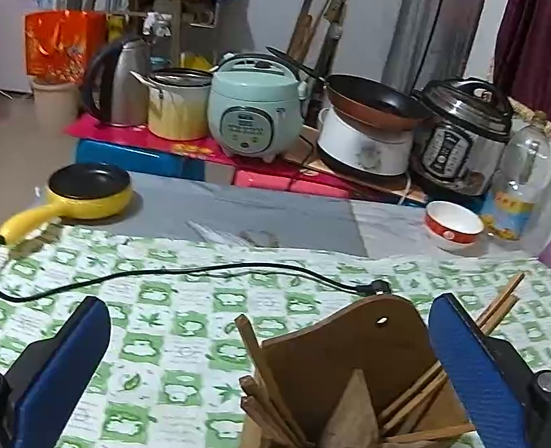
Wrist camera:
Input: From this vantage point, how far off is the point at 358,180? Tell me briefly.
Output: 87.5 cm from the camera.
Input: From this vantage point, how far off is the point at 115,4? Tell me briefly.
Output: 181.8 cm from the camera.
Input: From this vantage point, how far off is the point at 435,318? Tell me briefly.
Output: 11.0 cm from the camera.
Input: From this vantage point, how far off is the point at 27,93? Tell me briefly.
Output: 204.1 cm from the camera.
